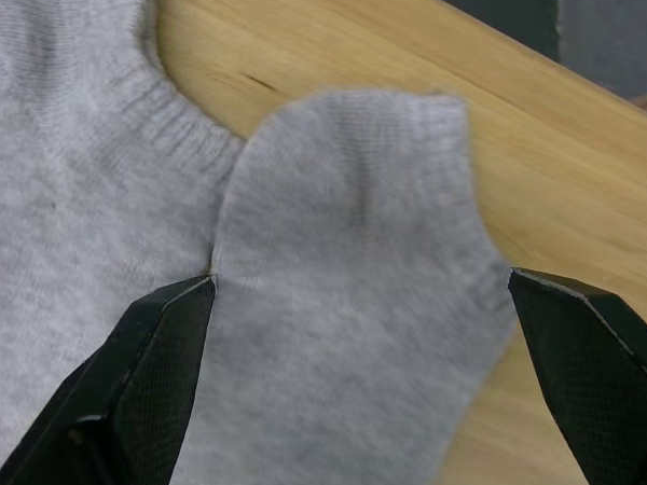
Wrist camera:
**Question:** How far into the scene is the outermost light grey sock at (348, 298), counting from the camera?
A) 6 centimeters
B) 23 centimeters
C) 12 centimeters
D) 46 centimeters
**Answer:** C

**Question:** Let me know the depth of point (184, 85).
A) 12 centimeters
B) 21 centimeters
**Answer:** A

**Question:** Any idea how far point (368, 259) is from point (184, 85)?
A) 7 centimeters
B) 15 centimeters
**Answer:** A

